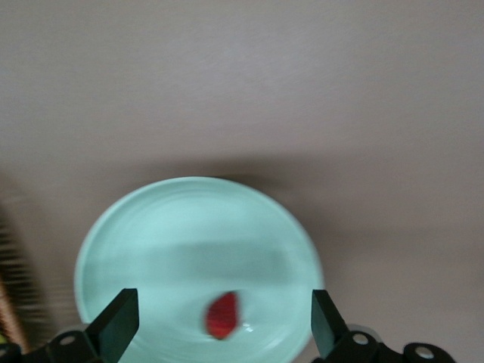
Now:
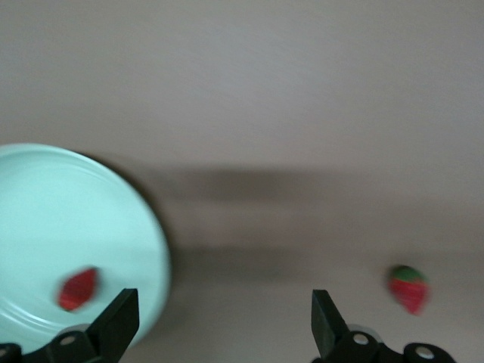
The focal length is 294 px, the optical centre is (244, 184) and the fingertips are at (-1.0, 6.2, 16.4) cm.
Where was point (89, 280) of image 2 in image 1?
[232, 306]
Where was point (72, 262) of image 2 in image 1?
[208, 290]
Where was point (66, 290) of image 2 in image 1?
[212, 320]
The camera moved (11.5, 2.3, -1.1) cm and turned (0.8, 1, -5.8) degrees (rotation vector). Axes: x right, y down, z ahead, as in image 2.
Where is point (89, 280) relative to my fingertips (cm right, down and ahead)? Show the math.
Same point in image 1: (232, 306)
Lens distortion: small
Without the rotation = (232, 306) rotated by (-0.8, -1, 5.8) degrees = (214, 309)
Disparity in x = 214 − 89 = 125 px
Pixels from centre = 214 − 244 = -30 px
Depth = (focal length × move right − pixels from centre × move ahead) ÷ disparity = (294 × 11.5 − (-30) × (-1.1)) ÷ 125 = (3381 − 33) ÷ 125 = 3348 ÷ 125 = 26.8 cm
Right of the camera ≈ -14.3 cm
Down from the camera ≈ 8.9 cm
From the fingertips = (right, down, depth) − fingertips = (-14.3, 8.9, 26.8) − (-1.0, 6.2, 16.4) = (-13.3, 2.7, 10.4) cm
Would the fingertips close on that exact spot? no
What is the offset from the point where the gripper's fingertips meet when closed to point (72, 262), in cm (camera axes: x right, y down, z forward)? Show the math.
Same point in image 1: (208, 290)
Lens distortion: small
Without the rotation = (208, 290) rotated by (-0.8, -1, 5.8) degrees = (192, 290)
Disparity in x = 192 − 72 = 120 px
Pixels from centre = 192 − 244 = -52 px
Depth = (focal length × move right − pixels from centre × move ahead) ÷ disparity = (294 × 11.5 − (-52) × (-1.1)) ÷ 120 = (3381 − 57.2) ÷ 120 = 3323.8 ÷ 120 = 27.7 cm
Right of the camera = (x − centre x) × depth ÷ focal length = (72 − 244) × 27.7 ÷ 294 = -16.2 cm
Down from the camera = (y − centre y) × depth ÷ focal length = (262 − 184) × 27.7 ÷ 294 = 7.3 cm
From the fingertips = (right, down, depth) − fingertips = (-16.2, 7.3, 27.7) − (-1.0, 6.2, 16.4) = (-15.2, 1.1, 11.3) cm
Would the fingertips close on that exact spot? no
